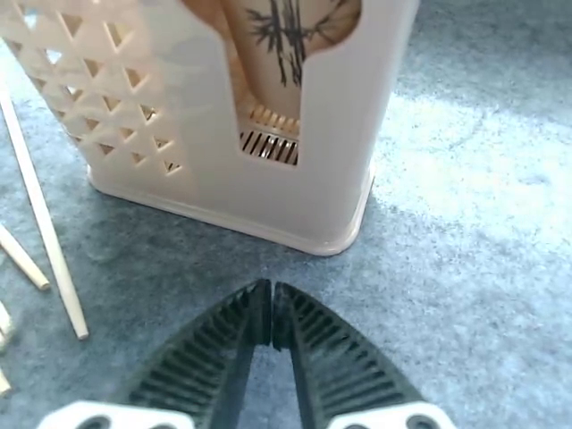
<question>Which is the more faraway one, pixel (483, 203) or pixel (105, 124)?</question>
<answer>I think pixel (483, 203).</answer>
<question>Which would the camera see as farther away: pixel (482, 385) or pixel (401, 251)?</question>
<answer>Pixel (401, 251) is deeper.</answer>
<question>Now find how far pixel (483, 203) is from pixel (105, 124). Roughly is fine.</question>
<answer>The distance is about 7 in.</answer>
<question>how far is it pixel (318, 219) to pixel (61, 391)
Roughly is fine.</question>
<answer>That's roughly 5 in.</answer>
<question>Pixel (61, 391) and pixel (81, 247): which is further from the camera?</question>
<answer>Pixel (81, 247) is the more distant one.</answer>
